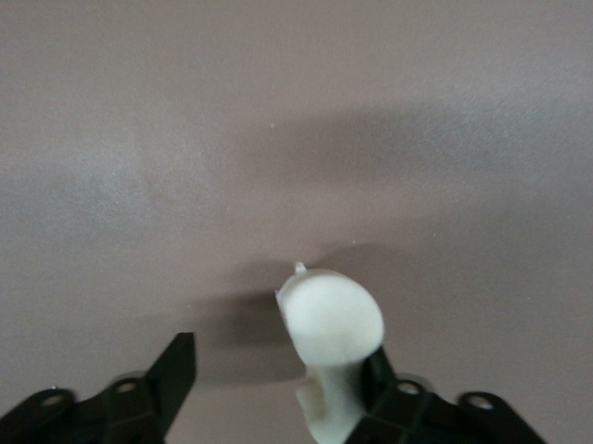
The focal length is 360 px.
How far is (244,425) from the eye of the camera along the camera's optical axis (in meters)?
0.188

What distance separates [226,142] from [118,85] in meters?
0.053

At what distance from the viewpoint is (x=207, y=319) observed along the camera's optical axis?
0.178 meters

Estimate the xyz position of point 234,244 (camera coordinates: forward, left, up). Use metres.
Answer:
(0.172, 0.031, -0.009)

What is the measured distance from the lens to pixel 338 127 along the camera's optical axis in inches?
6.45

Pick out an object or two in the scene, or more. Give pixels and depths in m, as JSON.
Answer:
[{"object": "bun", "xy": [331, 320], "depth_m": 0.132}]

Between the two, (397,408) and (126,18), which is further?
(126,18)

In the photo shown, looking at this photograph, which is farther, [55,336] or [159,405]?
[55,336]

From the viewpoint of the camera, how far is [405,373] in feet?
0.607

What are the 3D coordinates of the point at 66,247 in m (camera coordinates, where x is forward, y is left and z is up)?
(0.169, 0.111, -0.010)

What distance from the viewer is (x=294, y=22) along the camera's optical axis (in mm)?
155

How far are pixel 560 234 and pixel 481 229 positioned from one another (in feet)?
0.132

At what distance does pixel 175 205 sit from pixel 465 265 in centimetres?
14.3

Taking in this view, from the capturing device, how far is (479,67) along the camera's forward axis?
0.161m

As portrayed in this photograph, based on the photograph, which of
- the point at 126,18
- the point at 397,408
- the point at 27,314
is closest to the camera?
the point at 397,408

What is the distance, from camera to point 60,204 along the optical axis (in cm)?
16.6

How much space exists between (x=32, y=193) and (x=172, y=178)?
0.065 m

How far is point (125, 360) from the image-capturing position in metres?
0.180
